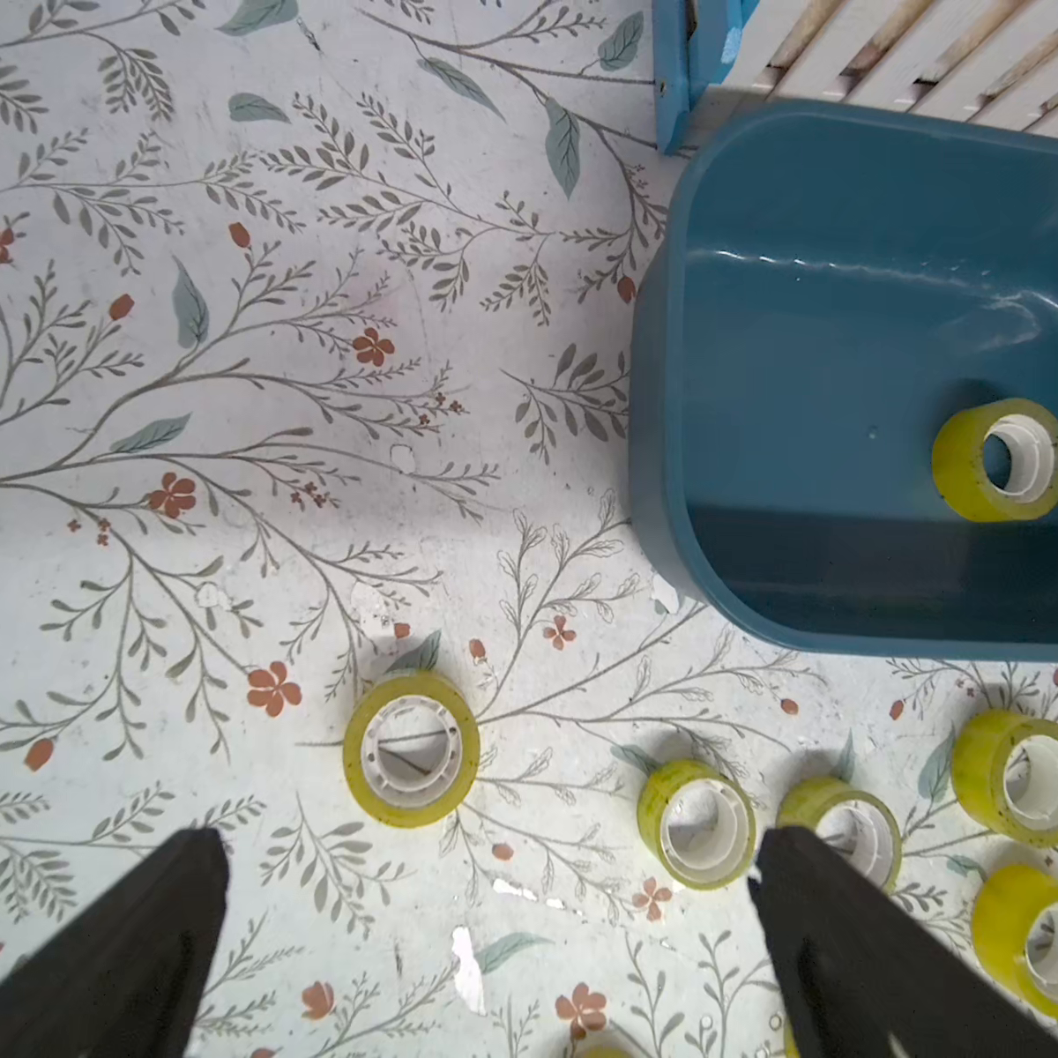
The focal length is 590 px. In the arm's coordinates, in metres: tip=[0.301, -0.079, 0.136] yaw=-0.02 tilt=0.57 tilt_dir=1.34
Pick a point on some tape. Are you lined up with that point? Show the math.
Tape: at (1016, 420)
Going straight down, the gripper lands at: (465, 704)
Error right in the picture ≈ 0.235 m
Error up in the picture ≈ 0.104 m
Picture right, in the arm's axes = (cos(yaw), sin(yaw)) = (cos(-0.02), sin(-0.02)) = (1.000, -0.020)
Picture up, in the arm's axes = (-sin(yaw), cos(yaw)) = (0.020, 1.000)
Move = error right * picture right + error up * picture up = 0.235 * (1.000, -0.020) + 0.104 * (0.020, 1.000) = (0.237, 0.099) m
Target = tip + move = (0.301, -0.079) + (0.237, 0.099) = (0.538, 0.020) m
Distance to move = sqrt(0.237^2 + 0.099^2) = 0.257 m
Lined up (within 0.02 m)? 0.257 >= 0.02, so no
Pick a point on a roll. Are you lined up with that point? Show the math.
Roll: at (1021, 765)
Going straight down, the gripper lands at: (465, 704)
Error right in the picture ≈ 0.241 m
Error up in the picture ≈ -0.034 m
Picture right, in the arm's axes = (cos(yaw), sin(yaw)) = (cos(-0.02), sin(-0.02)) = (1.000, -0.020)
Picture up, in the arm's axes = (-sin(yaw), cos(yaw)) = (0.020, 1.000)
Move = error right * picture right + error up * picture up = 0.241 * (1.000, -0.020) + (-0.034) * (0.020, 1.000) = (0.240, -0.039) m
Target = tip + move = (0.301, -0.079) + (0.240, -0.039) = (0.541, -0.118) m
Distance to move = sqrt(0.240^2 + (-0.039)^2) = 0.243 m
Lined up (within 0.02 m)? 0.243 >= 0.02, so no
